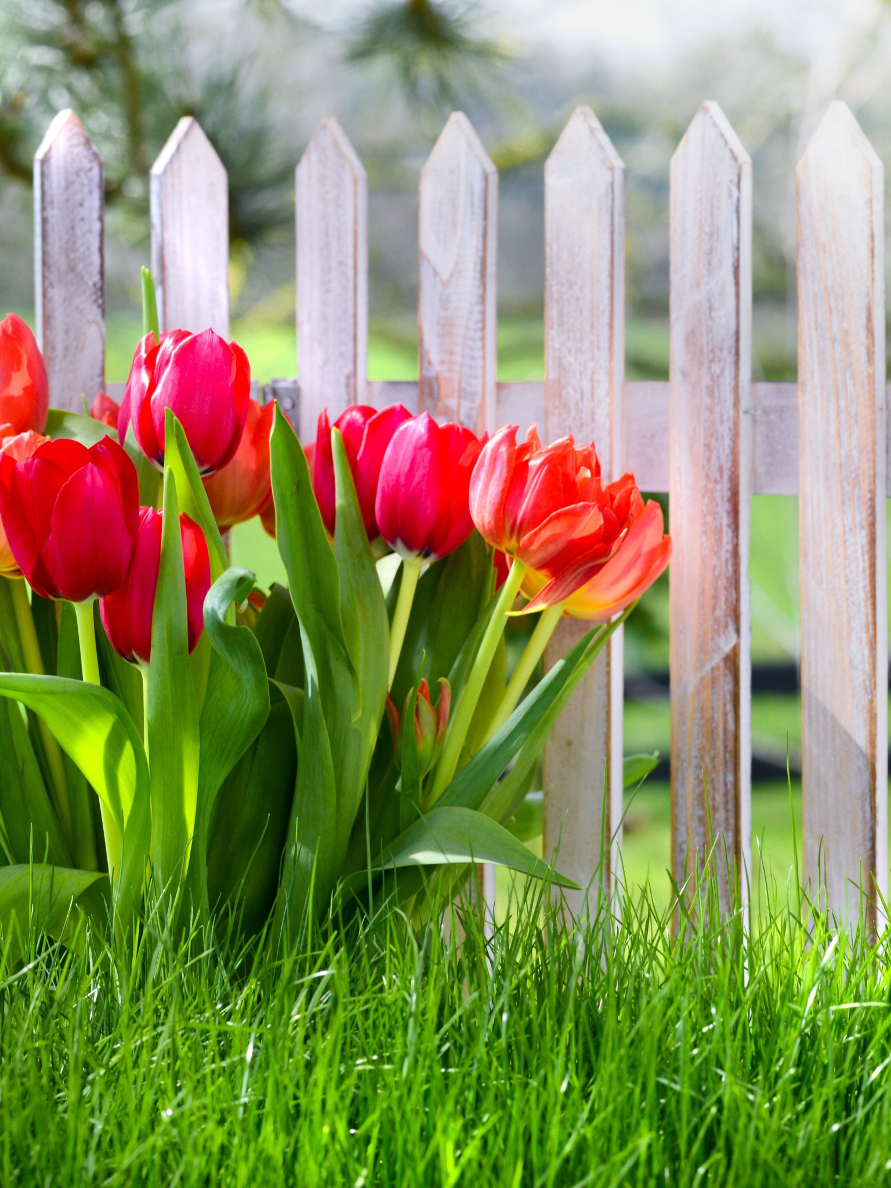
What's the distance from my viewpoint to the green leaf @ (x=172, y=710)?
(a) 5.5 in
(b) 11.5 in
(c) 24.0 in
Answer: c
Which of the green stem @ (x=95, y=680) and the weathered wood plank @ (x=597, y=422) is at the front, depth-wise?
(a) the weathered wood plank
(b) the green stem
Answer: b
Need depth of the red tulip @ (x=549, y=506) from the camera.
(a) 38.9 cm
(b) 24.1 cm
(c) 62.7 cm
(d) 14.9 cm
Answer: c
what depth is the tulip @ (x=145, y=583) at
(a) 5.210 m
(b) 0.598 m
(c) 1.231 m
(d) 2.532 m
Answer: b
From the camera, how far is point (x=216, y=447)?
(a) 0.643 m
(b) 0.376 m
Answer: a
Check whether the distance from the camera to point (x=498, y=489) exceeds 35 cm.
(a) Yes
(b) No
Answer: a
